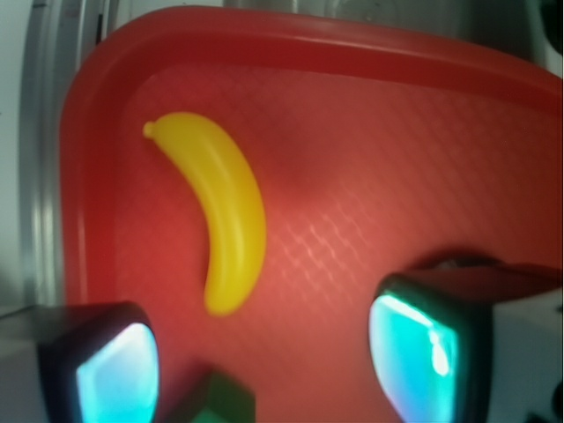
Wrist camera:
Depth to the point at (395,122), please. 5.3 inches
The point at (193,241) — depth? 5.3 inches
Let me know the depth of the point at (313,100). 5.1 inches
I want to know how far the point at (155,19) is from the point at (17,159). 3.5 inches
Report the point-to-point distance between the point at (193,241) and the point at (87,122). 2.6 inches
